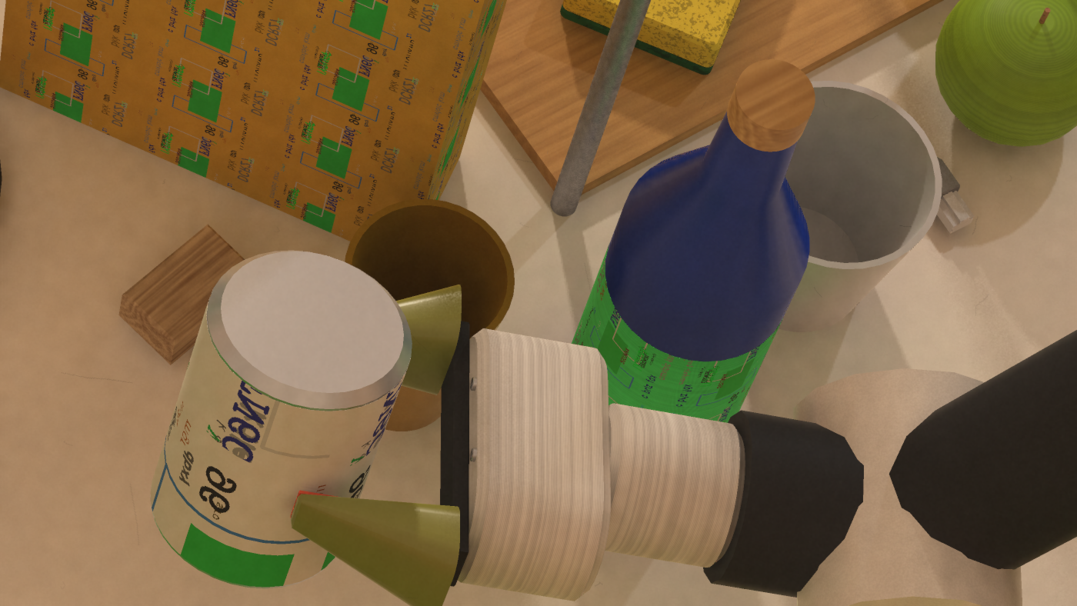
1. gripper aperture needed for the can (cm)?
7
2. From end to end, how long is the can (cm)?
13
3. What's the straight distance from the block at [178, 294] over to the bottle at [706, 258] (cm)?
28
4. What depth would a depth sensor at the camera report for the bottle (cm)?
166
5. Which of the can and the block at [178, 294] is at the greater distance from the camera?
block
